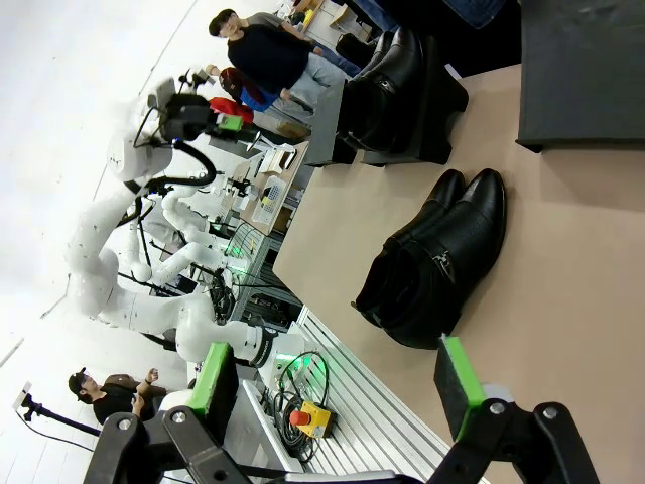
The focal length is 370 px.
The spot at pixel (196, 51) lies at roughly 296cm from the camera.
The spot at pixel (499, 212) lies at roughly 44cm from the camera.
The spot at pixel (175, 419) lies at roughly 10cm from the camera.
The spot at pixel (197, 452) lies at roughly 9cm from the camera.
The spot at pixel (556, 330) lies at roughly 36cm from the camera.
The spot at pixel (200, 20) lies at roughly 286cm from the camera.
